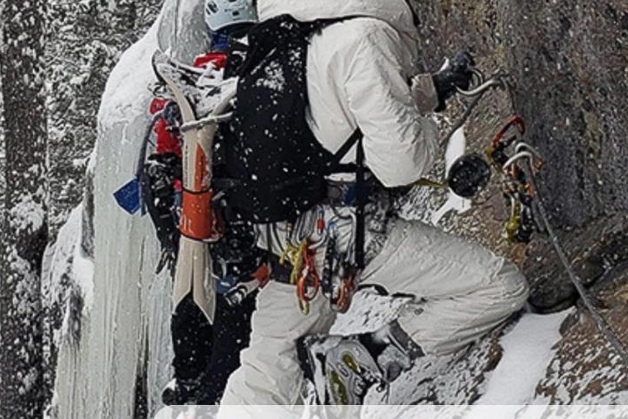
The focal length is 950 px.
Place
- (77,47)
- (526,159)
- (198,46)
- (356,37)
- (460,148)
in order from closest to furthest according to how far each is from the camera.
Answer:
(356,37) → (526,159) → (460,148) → (198,46) → (77,47)

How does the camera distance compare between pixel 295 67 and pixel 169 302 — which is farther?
pixel 169 302

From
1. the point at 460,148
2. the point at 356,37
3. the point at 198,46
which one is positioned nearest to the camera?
the point at 356,37

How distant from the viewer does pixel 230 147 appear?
3.57 m

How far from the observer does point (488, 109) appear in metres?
5.36

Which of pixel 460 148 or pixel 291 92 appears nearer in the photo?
pixel 291 92

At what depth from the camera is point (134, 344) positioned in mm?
8361

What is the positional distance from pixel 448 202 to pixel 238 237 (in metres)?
1.95

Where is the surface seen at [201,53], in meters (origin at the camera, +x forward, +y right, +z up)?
(7.52, -0.91, 1.25)

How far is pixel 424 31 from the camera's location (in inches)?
232

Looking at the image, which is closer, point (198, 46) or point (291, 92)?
point (291, 92)

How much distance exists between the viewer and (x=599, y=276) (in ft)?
12.5

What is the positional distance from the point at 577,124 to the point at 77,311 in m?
8.24

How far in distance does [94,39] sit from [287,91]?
58.8 ft

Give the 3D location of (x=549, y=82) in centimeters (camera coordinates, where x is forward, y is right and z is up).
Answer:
(402, 98, 53)

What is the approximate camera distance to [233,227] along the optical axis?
3630mm

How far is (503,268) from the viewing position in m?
3.54

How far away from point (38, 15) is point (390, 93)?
20.1ft

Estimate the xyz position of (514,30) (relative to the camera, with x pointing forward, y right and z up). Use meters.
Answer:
(4.23, 0.88, 0.79)

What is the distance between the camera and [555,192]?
13.6 feet

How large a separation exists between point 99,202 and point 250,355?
6445 mm

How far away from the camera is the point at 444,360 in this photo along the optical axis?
3939 mm

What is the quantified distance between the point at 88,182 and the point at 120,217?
2.49m
